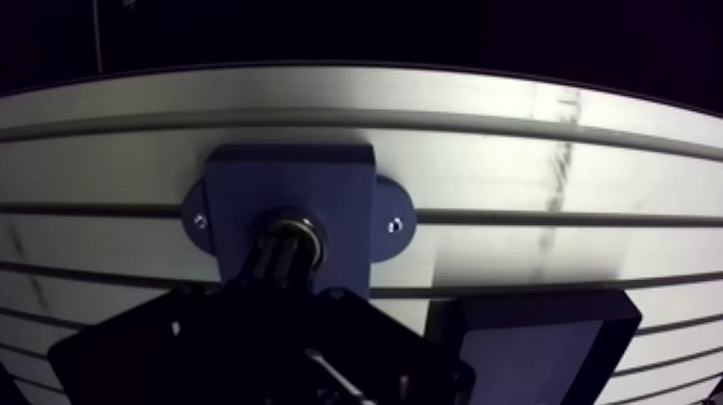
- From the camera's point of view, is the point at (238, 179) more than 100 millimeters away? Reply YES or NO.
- YES
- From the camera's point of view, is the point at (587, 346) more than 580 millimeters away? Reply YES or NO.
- NO
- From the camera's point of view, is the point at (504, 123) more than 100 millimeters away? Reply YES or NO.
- YES
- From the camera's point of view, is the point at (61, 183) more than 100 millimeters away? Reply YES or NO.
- YES
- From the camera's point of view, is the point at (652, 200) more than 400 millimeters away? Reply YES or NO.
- NO
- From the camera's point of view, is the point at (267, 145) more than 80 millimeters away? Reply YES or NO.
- YES
